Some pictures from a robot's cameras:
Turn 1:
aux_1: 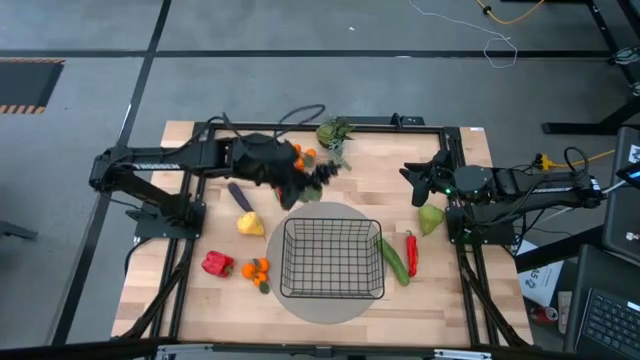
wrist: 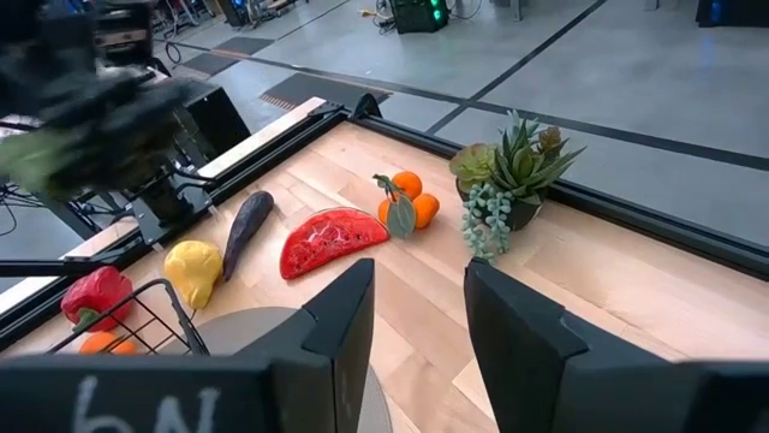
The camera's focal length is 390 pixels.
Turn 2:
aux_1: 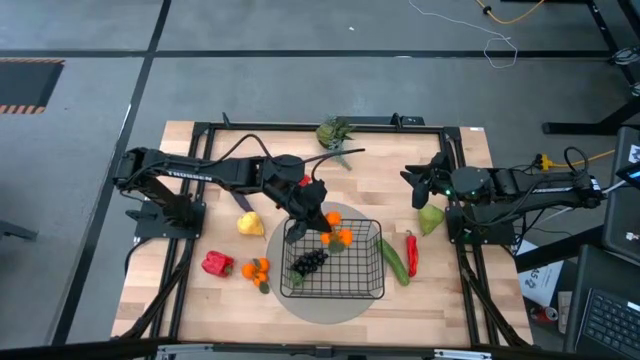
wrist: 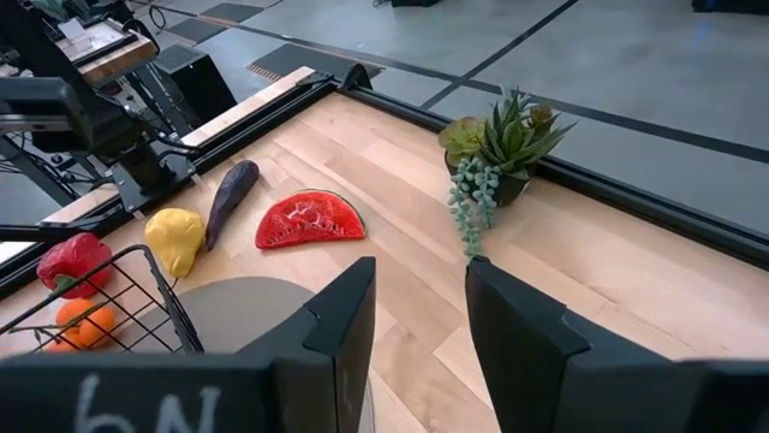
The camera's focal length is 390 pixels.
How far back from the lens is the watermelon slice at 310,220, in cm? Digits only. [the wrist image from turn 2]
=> 49.4
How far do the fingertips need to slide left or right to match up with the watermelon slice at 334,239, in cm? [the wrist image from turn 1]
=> left 8.1
